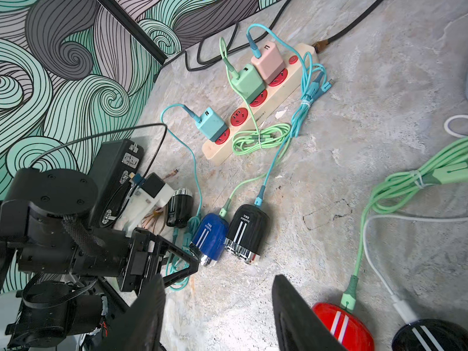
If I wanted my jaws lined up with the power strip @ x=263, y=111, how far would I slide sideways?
8.3 cm right.

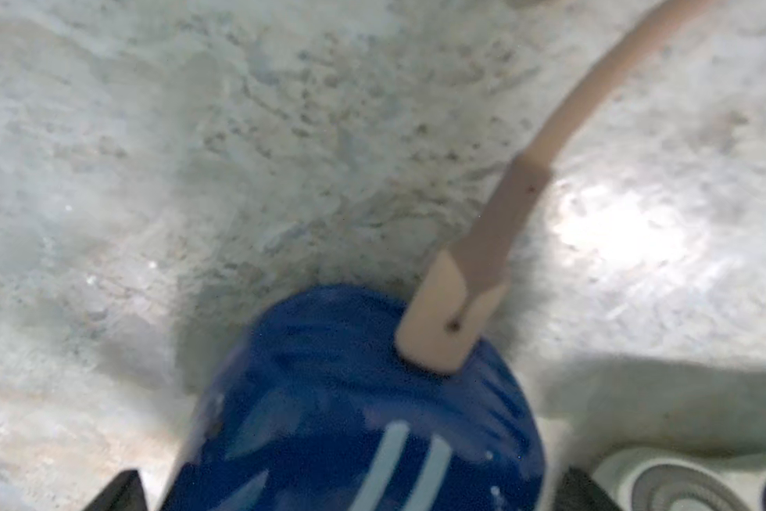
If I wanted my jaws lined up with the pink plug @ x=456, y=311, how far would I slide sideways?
1.7 cm right.

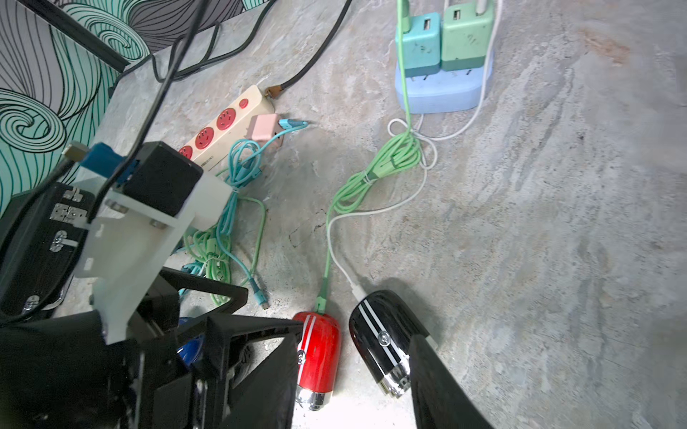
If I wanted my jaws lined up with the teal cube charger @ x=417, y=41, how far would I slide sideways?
6.3 cm right.

